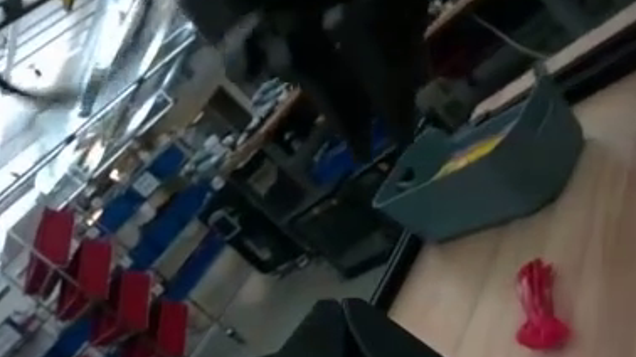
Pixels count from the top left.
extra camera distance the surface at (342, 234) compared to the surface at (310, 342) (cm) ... 302
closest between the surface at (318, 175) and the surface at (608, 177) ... surface at (608, 177)
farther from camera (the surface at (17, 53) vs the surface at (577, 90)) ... surface at (17, 53)
